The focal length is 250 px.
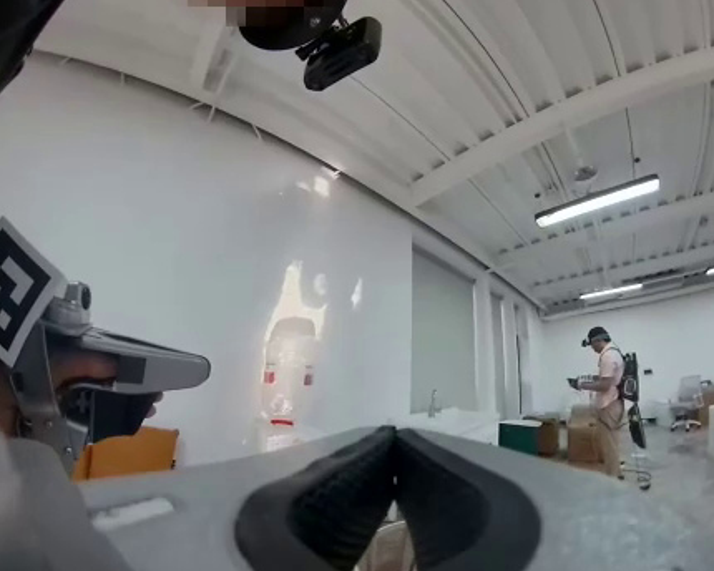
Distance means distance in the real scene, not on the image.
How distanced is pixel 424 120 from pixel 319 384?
2.024 m

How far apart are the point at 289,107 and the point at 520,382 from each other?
17.092 ft

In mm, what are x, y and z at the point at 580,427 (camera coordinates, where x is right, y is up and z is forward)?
(2831, -1802, 2156)

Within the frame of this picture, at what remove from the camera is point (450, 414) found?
215.5 centimetres

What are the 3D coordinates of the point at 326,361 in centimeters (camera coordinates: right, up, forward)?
(-21.1, -50.0, 162.2)

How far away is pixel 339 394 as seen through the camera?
1.613m

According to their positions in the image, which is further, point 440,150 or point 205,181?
point 440,150

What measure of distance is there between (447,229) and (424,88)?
1.530m

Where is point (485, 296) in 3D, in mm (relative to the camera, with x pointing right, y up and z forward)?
(1867, -138, 3341)

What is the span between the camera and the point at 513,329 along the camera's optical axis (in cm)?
376.3

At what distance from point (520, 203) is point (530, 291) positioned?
2482mm

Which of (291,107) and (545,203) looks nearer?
(291,107)

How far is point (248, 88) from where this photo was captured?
1514 mm

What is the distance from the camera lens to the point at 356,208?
2144mm

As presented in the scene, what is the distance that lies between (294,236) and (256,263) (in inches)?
13.32

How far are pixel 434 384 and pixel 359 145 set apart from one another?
2.396m

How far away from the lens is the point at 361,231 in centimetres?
210.9

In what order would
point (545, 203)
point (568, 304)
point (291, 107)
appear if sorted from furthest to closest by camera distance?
point (568, 304) → point (545, 203) → point (291, 107)

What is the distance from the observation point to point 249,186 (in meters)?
1.609

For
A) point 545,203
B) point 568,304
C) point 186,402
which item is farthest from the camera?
point 568,304

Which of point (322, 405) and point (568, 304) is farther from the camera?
point (568, 304)

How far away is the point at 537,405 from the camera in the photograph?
12.227ft

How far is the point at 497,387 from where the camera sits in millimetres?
3362
